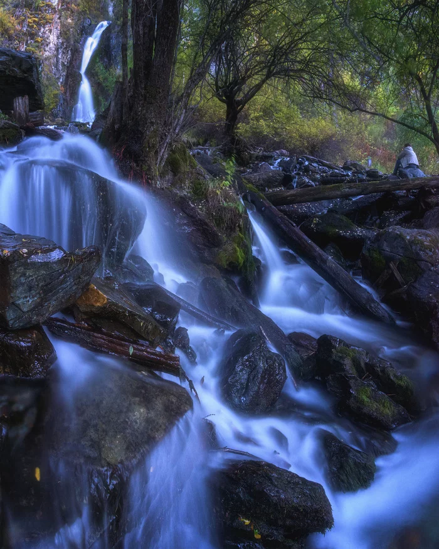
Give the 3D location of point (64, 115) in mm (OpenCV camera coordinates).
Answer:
(-6725, -6875, 16359)

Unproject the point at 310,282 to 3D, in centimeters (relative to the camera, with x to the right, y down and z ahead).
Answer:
(174, 14, 719)

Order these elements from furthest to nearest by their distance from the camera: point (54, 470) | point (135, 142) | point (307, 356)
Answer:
1. point (135, 142)
2. point (307, 356)
3. point (54, 470)

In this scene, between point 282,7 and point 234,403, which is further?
point 282,7

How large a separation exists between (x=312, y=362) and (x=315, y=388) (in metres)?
0.35

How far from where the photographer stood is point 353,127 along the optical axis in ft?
62.7

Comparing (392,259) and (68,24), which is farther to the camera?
(68,24)

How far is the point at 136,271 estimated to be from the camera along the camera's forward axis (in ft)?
17.0

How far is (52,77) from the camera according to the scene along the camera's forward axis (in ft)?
56.2

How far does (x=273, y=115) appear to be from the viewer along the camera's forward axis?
49.5ft

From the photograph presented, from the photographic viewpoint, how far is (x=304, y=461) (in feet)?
12.1

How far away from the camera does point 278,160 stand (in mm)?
12852

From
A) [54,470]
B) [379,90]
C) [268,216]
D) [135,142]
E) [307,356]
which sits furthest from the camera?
[379,90]

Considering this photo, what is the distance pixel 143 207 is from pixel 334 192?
4.50 meters

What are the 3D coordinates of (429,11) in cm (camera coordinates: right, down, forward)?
(352, -441, 634)

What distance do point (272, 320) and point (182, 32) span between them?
23.2ft

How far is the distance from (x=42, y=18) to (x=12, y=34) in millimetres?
1781

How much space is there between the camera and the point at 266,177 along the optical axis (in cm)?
991

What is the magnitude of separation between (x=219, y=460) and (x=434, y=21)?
7.98 meters

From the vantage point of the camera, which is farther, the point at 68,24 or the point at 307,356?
the point at 68,24

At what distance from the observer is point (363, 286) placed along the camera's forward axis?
7312 mm

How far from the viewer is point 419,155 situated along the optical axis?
20.9 meters

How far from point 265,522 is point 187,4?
377 inches
